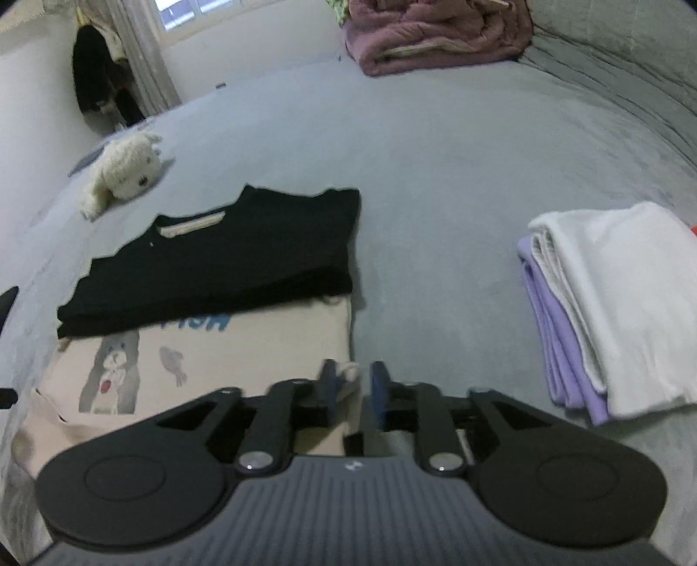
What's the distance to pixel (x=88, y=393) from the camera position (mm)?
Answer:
227 millimetres
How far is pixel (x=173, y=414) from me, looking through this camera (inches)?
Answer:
2.6 inches
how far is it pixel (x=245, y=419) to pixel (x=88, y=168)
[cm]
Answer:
159.3 centimetres
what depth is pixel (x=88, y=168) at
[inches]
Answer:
39.8 inches
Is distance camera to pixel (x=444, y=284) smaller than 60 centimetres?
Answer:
yes
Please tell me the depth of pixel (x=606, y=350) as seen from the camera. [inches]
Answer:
5.1 inches
